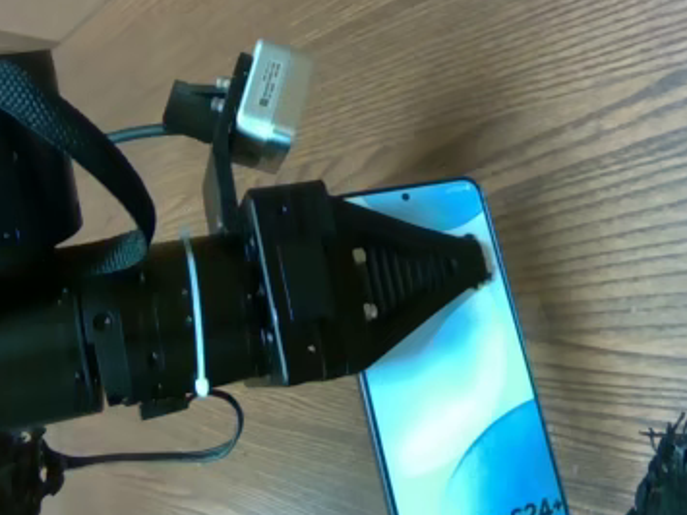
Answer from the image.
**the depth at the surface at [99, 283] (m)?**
0.208 m

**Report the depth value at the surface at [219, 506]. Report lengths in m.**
0.579 m

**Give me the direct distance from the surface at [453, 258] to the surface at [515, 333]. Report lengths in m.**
0.045 m

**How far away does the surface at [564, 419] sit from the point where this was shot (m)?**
0.325 m

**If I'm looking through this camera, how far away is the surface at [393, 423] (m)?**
0.252 m

